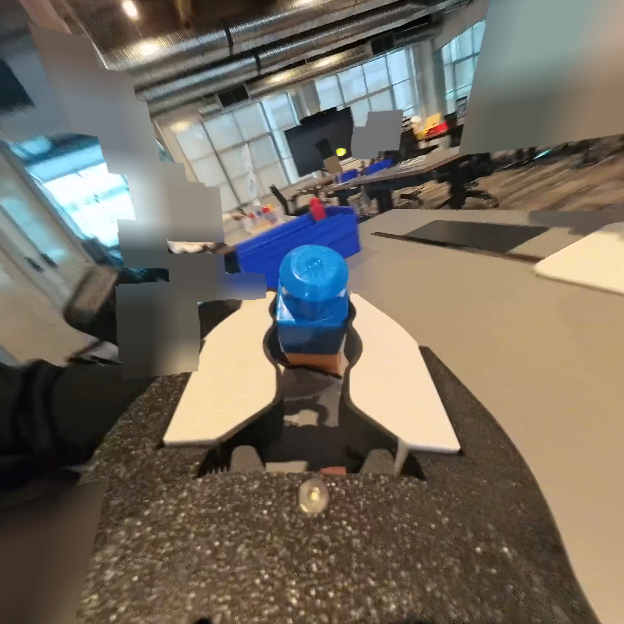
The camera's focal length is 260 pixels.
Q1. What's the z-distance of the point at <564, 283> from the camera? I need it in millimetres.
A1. Around 302 millimetres.

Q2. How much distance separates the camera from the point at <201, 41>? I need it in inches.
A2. Around 139.0 inches.

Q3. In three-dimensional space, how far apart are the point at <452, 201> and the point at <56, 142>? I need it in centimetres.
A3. Around 528.4 centimetres.

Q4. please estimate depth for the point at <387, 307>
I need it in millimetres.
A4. Around 389 millimetres.

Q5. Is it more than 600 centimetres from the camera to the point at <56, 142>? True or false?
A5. False.

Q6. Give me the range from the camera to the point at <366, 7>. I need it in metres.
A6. Around 4.136 metres.

